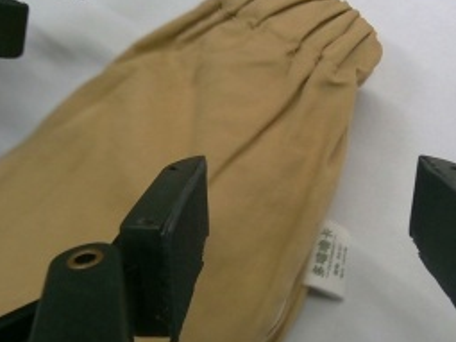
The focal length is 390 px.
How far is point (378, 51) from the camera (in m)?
0.164
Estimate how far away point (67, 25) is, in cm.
26.3
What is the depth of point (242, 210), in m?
0.134
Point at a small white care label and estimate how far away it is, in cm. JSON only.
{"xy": [331, 262], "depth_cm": 14.6}
